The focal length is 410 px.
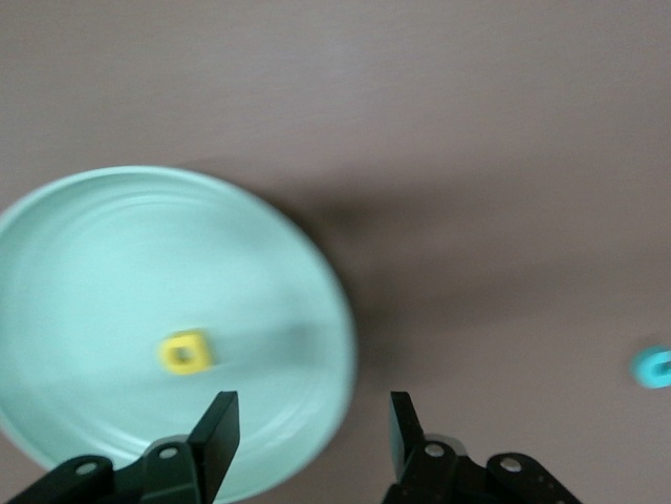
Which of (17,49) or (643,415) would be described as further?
(643,415)

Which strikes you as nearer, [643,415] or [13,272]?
[13,272]

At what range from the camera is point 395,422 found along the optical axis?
134mm

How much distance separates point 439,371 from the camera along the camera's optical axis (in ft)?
0.801

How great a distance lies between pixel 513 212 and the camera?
8.56 inches

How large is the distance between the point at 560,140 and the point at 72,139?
0.813 feet

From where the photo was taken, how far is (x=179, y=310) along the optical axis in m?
0.224

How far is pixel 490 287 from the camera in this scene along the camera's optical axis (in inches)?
9.03

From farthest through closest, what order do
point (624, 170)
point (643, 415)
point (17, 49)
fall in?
point (643, 415) > point (624, 170) > point (17, 49)

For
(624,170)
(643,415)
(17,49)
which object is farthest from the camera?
(643,415)

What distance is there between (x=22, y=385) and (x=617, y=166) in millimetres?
342

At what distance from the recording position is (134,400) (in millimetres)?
238

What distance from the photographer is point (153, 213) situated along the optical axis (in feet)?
0.672

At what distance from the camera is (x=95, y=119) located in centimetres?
20.0

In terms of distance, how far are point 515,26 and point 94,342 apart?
0.275 meters

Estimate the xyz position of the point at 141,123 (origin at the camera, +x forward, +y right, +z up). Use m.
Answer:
(0.201, -0.099, 0.066)

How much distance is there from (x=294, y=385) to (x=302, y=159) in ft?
0.417

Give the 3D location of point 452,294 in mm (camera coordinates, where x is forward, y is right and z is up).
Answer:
(230, 64, -21)

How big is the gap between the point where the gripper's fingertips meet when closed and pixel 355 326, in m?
0.076

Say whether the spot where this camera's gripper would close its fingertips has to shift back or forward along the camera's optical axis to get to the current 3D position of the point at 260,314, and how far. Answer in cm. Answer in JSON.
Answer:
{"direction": "forward", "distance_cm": 6.0}

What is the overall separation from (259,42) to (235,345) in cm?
15.8

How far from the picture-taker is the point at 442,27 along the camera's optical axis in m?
0.192

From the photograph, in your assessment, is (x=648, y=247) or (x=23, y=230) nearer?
(x=23, y=230)

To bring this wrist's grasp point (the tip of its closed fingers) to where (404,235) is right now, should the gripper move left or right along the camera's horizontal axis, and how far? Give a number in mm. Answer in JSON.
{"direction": "right", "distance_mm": 46}

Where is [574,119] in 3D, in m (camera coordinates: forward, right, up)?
(0.205, 0.120, 0.070)

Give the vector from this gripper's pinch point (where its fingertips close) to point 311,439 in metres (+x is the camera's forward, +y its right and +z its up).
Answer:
(0.067, -0.005, -0.042)
